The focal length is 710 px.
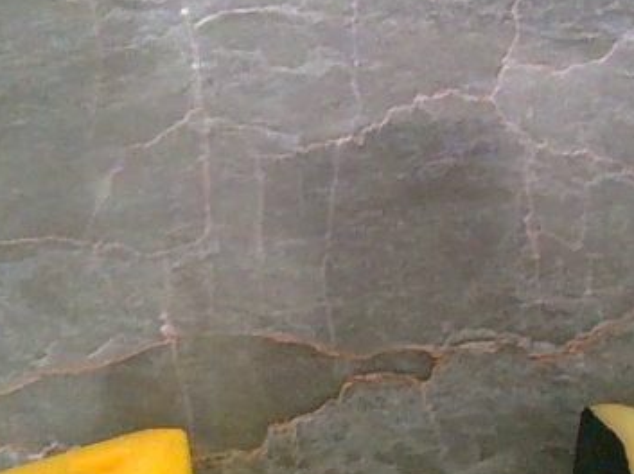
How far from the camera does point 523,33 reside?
0.09 m

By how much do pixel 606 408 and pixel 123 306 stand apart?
0.218 feet

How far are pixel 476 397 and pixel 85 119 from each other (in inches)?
2.63

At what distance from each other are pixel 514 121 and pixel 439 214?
0.054 feet

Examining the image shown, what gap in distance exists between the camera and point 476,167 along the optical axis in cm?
9.5

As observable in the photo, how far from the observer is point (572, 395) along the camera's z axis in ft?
0.32

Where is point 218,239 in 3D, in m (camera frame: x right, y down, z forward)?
(-0.014, 0.000, 0.100)

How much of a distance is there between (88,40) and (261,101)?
2.6 centimetres

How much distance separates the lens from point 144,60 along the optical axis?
100 mm

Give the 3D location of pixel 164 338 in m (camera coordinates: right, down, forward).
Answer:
(-0.021, 0.014, 0.102)

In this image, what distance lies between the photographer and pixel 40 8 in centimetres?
10.1

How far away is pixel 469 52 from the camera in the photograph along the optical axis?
0.311 ft

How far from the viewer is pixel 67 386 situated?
4.08 inches

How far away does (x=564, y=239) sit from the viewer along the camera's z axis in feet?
0.31

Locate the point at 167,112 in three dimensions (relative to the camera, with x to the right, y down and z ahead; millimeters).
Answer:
(-21, -18, 100)

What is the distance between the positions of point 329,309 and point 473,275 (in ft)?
0.07

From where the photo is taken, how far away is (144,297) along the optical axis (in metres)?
0.10
